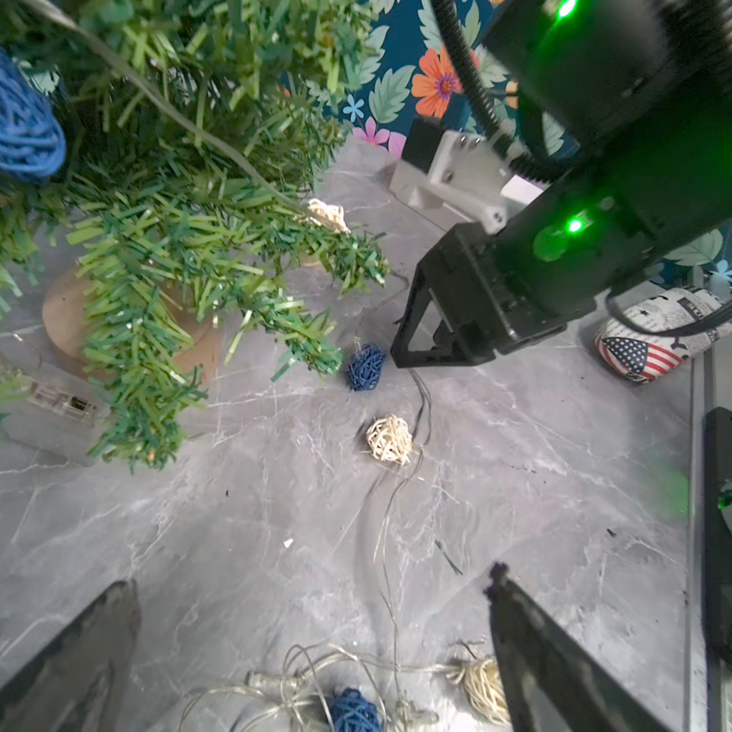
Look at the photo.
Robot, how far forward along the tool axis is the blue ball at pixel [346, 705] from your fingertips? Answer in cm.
The blue ball at pixel [346, 705] lies ahead of the gripper tips, along the gripper axis, by 4.7 cm.
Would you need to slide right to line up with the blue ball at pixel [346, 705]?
yes
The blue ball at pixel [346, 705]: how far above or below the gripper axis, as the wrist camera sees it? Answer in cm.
Aligning the fingers with the blue ball at pixel [346, 705], as seen in the wrist camera, takes a vertical move of 14.1 cm down.
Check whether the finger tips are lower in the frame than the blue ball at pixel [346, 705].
No.
